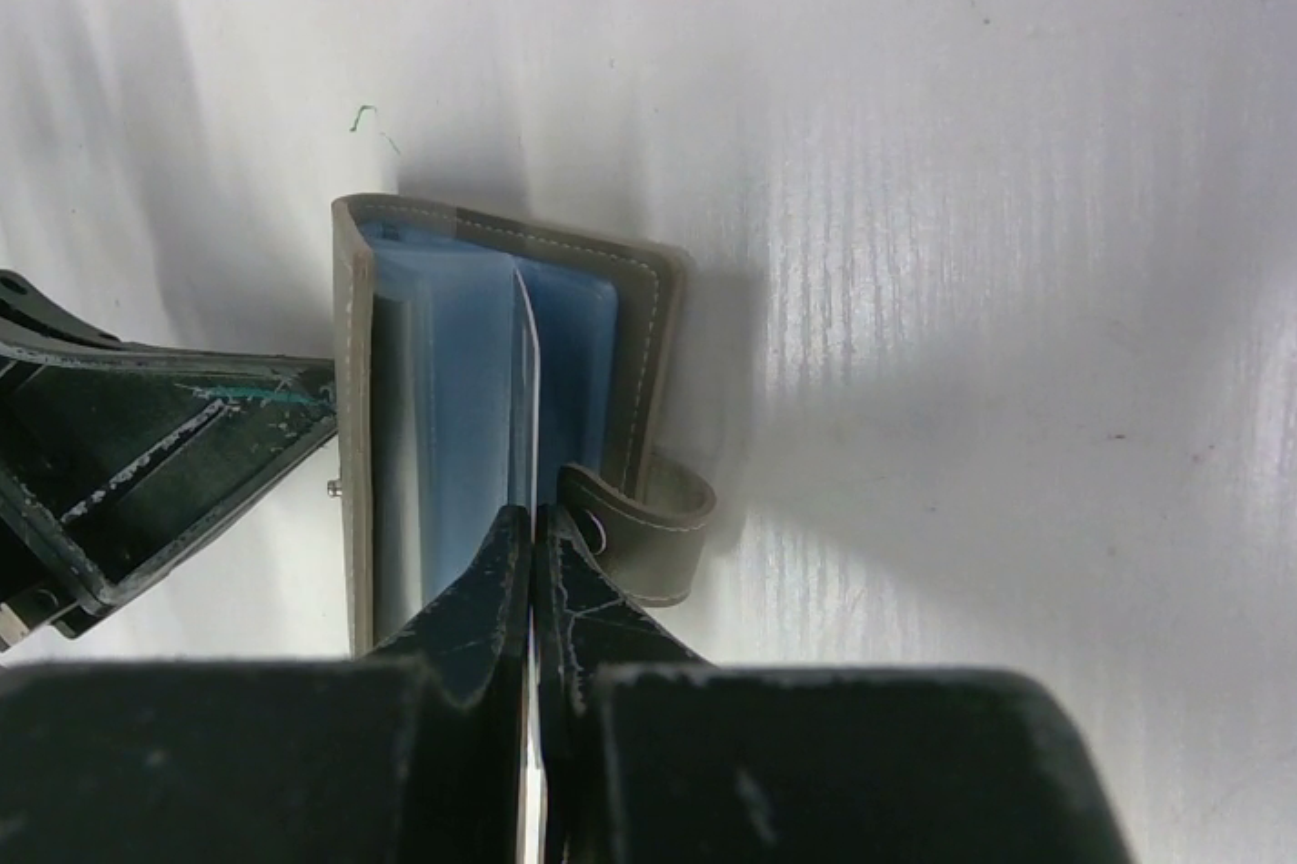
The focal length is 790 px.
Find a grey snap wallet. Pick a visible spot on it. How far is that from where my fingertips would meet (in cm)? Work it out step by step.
Where the fingertips would meet: pixel (533, 519), depth: about 15.0 cm
Grey snap wallet: pixel (504, 313), depth: about 14.6 cm
Forward = object depth - fingertip depth = 14.6 - 15.0 = -0.4 cm
Right of the fingertips: about -0.5 cm
Down from the fingertips: about -3.8 cm
Straight-line distance = sqrt(forward^2 + right^2 + down^2) = sqrt((-0.4)^2 + (-0.5)^2 + (-3.8)^2) = 3.9 cm
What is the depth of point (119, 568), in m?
0.20
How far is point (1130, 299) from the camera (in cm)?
10.6
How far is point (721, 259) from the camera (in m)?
0.14
